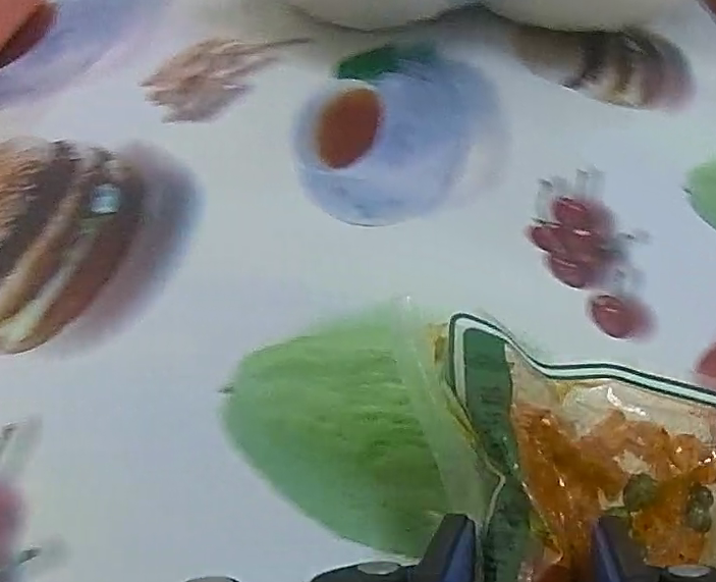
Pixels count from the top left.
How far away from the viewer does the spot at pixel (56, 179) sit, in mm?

260

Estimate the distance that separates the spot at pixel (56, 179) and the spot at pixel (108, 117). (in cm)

4.0

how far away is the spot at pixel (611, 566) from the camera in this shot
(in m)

0.104

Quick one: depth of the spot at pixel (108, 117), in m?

0.287

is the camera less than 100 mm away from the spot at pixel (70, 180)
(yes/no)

no

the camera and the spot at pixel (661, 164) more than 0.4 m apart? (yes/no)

no

